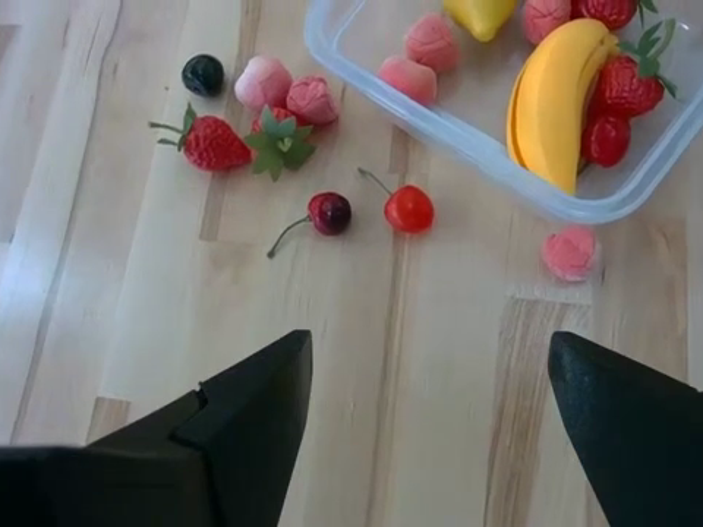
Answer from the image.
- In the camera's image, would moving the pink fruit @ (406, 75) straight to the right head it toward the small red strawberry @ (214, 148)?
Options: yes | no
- no
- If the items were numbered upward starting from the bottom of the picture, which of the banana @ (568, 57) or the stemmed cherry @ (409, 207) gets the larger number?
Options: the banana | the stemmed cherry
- the banana
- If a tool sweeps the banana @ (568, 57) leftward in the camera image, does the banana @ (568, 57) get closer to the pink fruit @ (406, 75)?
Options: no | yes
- yes
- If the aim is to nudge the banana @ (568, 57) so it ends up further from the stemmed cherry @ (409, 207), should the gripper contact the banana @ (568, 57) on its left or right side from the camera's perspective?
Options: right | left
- left
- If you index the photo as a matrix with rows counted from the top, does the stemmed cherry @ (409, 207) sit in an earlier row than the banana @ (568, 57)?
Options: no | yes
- no
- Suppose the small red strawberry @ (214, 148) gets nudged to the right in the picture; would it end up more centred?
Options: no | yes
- yes
